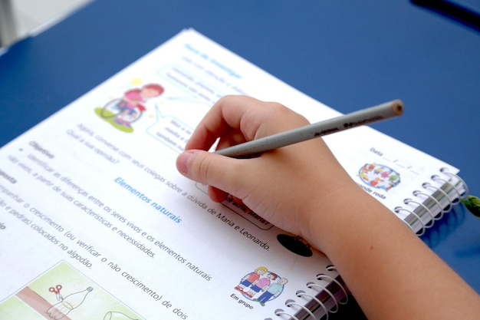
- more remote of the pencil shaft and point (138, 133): Point (138, 133)
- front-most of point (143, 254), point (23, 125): Point (143, 254)
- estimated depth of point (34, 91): 77.1 cm
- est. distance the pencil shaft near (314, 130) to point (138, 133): 18.4 cm
